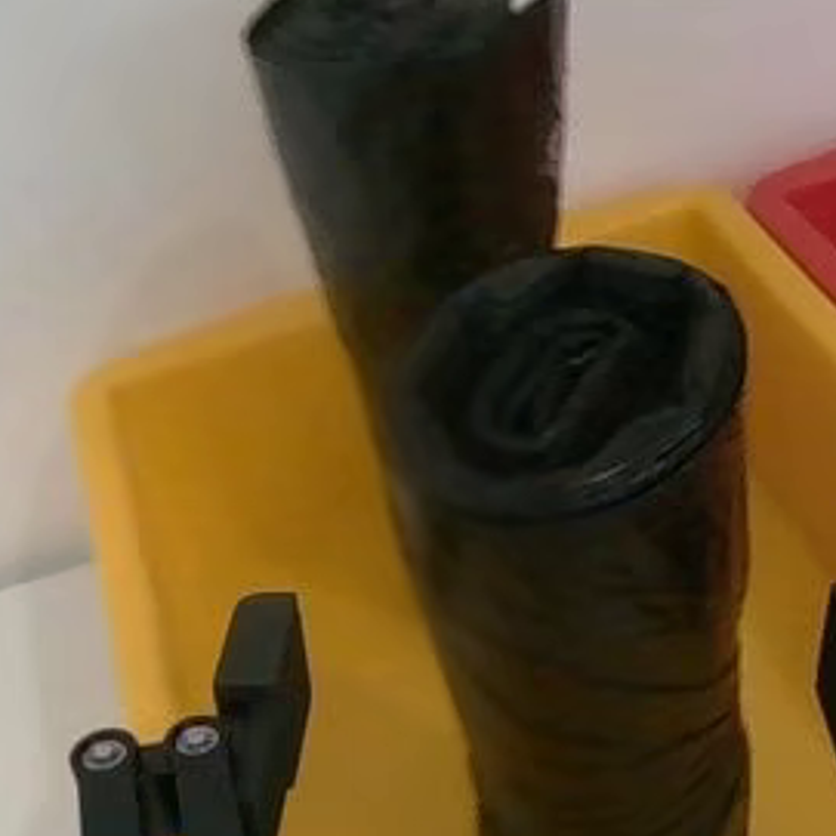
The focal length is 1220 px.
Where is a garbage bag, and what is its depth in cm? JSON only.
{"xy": [584, 556], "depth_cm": 13.4}
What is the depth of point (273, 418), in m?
0.314
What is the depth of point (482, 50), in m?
0.202
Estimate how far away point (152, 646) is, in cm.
24.1
